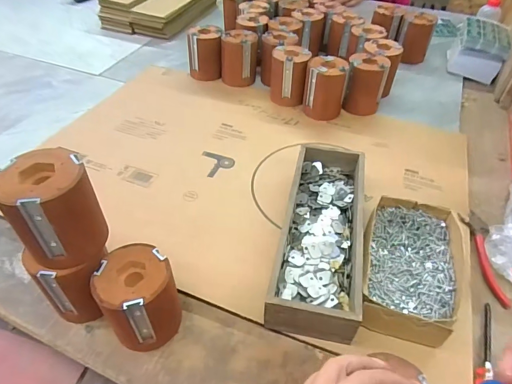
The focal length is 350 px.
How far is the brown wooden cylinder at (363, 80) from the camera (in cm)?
71.7
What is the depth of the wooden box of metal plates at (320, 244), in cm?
48.3
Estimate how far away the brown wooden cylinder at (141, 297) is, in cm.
40.1
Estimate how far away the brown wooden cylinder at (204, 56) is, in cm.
81.4
